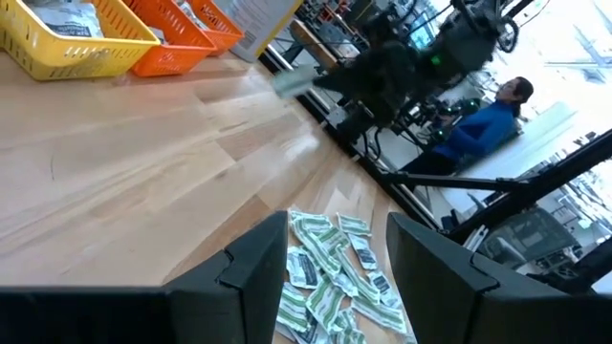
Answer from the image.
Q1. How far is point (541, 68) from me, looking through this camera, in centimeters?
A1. Around 408.2cm.

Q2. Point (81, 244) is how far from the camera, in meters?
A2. The camera is 0.199m from point (81, 244).

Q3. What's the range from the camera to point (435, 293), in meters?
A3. Roughly 0.071m from the viewpoint.

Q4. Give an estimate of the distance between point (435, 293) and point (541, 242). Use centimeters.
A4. My estimate is 326.4cm.

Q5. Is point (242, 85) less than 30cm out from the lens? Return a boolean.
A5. false

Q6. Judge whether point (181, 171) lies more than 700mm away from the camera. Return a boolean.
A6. false

